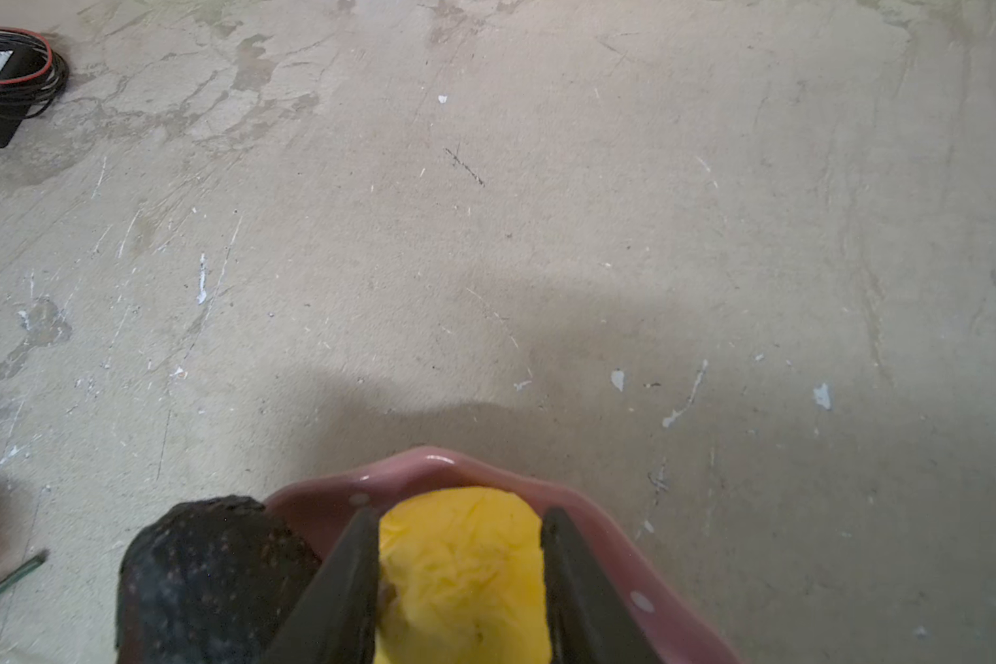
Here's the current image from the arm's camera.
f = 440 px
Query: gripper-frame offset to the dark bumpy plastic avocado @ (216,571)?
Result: 0.056 metres to the left / 0.016 metres down / 0.003 metres forward
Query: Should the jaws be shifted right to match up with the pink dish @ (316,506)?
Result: no
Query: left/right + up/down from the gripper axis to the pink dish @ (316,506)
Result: 0.045 metres to the left / 0.040 metres down
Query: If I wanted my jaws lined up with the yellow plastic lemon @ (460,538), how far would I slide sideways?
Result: 0.002 metres to the right
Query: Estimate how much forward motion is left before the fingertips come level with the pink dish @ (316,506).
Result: about 0.039 metres
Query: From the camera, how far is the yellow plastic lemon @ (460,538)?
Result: about 0.097 metres
